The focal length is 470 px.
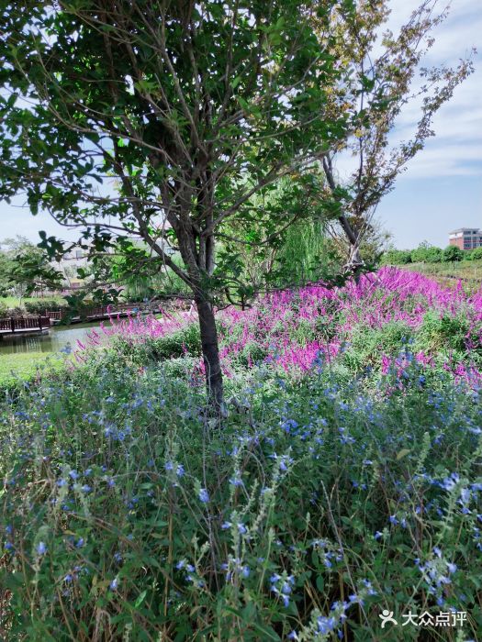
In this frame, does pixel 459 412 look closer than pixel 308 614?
No

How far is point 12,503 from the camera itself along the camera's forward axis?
181 centimetres

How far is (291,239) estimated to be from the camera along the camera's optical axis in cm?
1113

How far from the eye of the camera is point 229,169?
298cm

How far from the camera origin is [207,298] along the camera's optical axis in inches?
119

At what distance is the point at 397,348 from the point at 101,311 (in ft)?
10.2

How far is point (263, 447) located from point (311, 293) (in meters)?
5.01

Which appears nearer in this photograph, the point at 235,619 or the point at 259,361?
the point at 235,619

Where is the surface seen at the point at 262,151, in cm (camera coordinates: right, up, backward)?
(15, 124, -343)

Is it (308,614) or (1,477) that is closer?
(308,614)

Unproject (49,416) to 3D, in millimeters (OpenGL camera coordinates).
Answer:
(-1107, -554, -2695)

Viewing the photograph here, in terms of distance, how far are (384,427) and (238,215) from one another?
6.75 feet

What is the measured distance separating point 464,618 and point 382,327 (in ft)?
14.2

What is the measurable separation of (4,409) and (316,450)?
222 centimetres

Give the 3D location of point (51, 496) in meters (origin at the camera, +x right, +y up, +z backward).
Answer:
(-0.67, -0.62, -1.66)

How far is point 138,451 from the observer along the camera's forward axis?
223 cm

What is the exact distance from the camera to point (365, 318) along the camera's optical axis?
6043 mm

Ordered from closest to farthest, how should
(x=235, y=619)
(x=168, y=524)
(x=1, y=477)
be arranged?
(x=235, y=619)
(x=168, y=524)
(x=1, y=477)

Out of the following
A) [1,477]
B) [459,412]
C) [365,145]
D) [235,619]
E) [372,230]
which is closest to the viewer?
[235,619]

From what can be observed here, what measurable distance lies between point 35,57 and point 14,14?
216mm

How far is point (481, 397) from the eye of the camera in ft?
7.91

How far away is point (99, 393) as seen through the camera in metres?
3.10

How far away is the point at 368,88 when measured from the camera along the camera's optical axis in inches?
110
